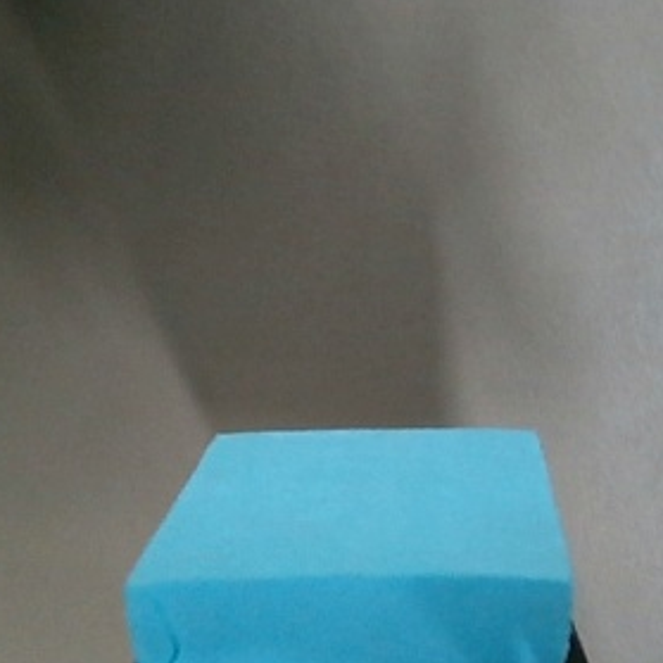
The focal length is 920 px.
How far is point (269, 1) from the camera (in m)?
0.23
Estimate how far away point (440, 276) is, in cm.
23.8
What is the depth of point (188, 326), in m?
0.25
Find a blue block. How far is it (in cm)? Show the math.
Pixel: (348, 597)
Opposite edges: (136, 651), (566, 651)
Apparent size = 566 − 136 = 430 px
Physical size ≈ 5.7 cm
Distance from the camera = focal length × physical size / apparent size = 920 × 5.7 / 430 = 12.2 cm
